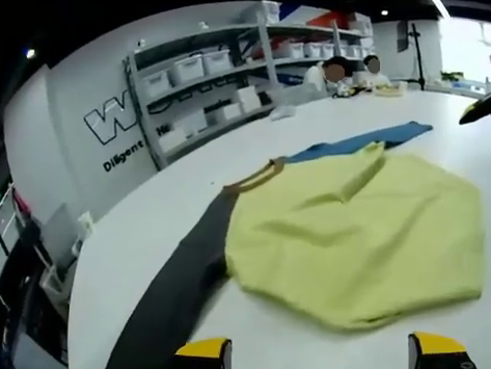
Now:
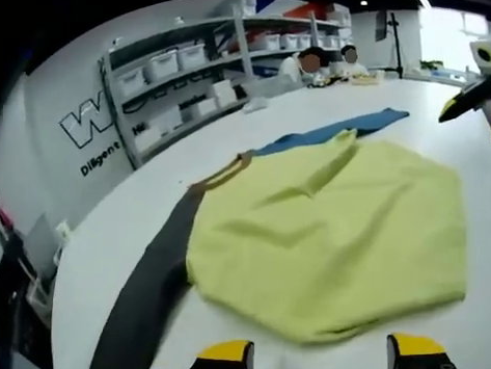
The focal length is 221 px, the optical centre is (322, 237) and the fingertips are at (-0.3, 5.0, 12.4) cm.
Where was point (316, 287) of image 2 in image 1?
[351, 282]
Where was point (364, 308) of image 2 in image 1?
[394, 301]
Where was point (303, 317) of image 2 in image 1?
[340, 308]
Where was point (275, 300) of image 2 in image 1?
[314, 293]
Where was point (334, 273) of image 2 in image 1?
[368, 271]
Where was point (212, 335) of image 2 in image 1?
[250, 323]
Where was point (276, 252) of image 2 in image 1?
[314, 250]
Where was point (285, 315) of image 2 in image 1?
[324, 306]
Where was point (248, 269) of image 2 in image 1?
[288, 265]
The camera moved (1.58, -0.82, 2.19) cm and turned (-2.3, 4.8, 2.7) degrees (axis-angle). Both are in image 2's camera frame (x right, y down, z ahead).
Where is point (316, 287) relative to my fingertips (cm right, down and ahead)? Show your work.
In image 1: (351, 282)
Lens distortion: small
Without the rotation = (351, 282) rotated by (2.3, -4.8, -2.7) degrees = (334, 272)
Parallax in x = 334 - 316 = 18 px
Pixels from centre = 334 - 322 = 12 px
Depth = (focal length * move right - pixels from centre * move ahead) / parallax = (221 * 1.58 - 12 * 2.19) / 18 = (349.18 - 26.28) / 18 = 322.9 / 18 = 17.9 cm
Right of the camera = (x - centre x) * depth / focal length = (316 - 322) * 17.9 / 221 = -0.5 cm
Down from the camera = (y - centre y) * depth / focal length = (287 - 237) * 17.9 / 221 = 4.0 cm
From the fingertips = (right, down, depth) - fingertips = (-0.5, 4.0, 17.9) - (-0.3, 5.0, 12.4) = (-0.2, -1.0, 5.5) cm
If I closed now, would that point be between the fingertips? no
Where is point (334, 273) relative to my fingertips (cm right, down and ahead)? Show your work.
In image 1: (368, 271)
Lens distortion: small
Without the rotation = (368, 271) rotated by (2.3, -4.8, -2.7) degrees = (350, 260)
Parallax in x = 350 - 334 = 16 px
Pixels from centre = 350 - 322 = 28 px
Depth = (focal length * move right - pixels from centre * move ahead) / parallax = (221 * 1.58 - 28 * 2.19) / 16 = (349.18 - 61.32) / 16 = 287.86 / 16 = 18.0 cm
Right of the camera = (x - centre x) * depth / focal length = (334 - 322) * 18.0 / 221 = 1.0 cm
Down from the camera = (y - centre y) * depth / focal length = (273 - 237) * 18.0 / 221 = 2.9 cm
From the fingertips = (right, down, depth) - fingertips = (1.0, 2.9, 18.0) - (-0.3, 5.0, 12.4) = (1.3, -2.1, 5.6) cm
If I closed now, would that point be between the fingertips? no
